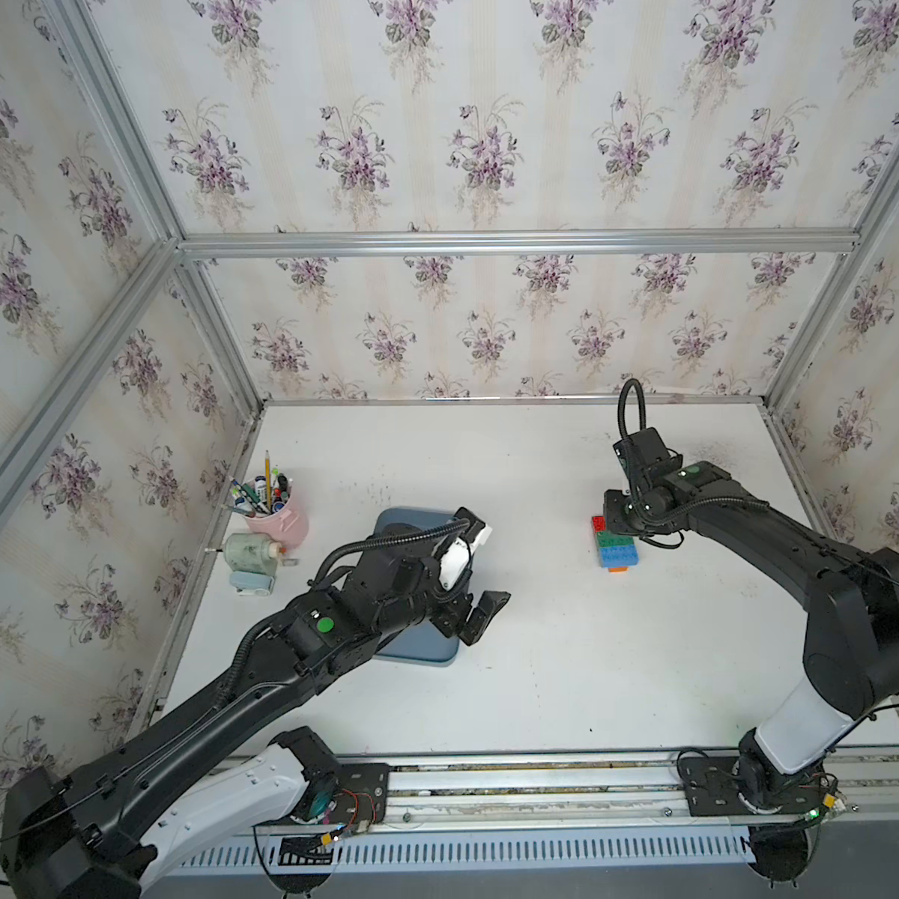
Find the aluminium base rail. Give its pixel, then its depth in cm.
(579, 813), 74.0 cm
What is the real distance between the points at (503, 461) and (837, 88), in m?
0.818
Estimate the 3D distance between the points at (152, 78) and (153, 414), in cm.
50.5
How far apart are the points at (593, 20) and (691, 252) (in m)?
0.420
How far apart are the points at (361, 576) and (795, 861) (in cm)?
67.1
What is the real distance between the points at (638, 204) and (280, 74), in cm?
59.6
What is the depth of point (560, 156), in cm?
89.8
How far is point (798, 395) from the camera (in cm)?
121.3
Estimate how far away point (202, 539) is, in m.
1.062
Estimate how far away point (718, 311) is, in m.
1.127
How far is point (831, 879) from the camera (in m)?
0.696
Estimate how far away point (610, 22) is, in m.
0.766
